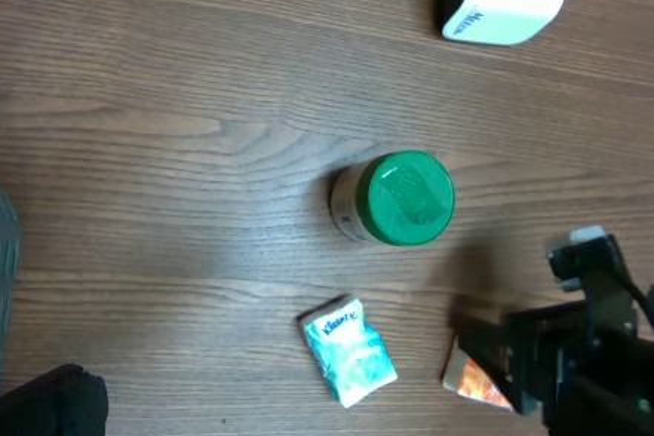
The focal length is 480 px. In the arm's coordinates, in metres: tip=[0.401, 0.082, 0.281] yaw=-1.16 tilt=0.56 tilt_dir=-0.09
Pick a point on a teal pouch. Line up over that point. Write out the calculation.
Teal pouch: at (344, 341)
Going straight down, the gripper lands at: (212, 275)
Offset right in the image ≈ 0.098 m
Offset up in the image ≈ -0.049 m
Image right, in the arm's axes = (cos(yaw), sin(yaw)) = (cos(-1.16), sin(-1.16)) = (0.399, -0.917)
Image up, in the arm's axes = (-sin(yaw), cos(yaw)) = (0.917, 0.399)
Move = offset right × image right + offset up × image up = 0.098 × (0.399, -0.917) + (-0.049) × (0.917, 0.399) = (-0.006, -0.109) m
Target = tip + move = (0.401, 0.082) + (-0.006, -0.109) = (0.395, -0.027) m
Length of the move = √((-0.006)² + (-0.109)²) = 0.109 m
Lined up before moving (within 0.02 m)? 0.109 ≥ 0.02, so no
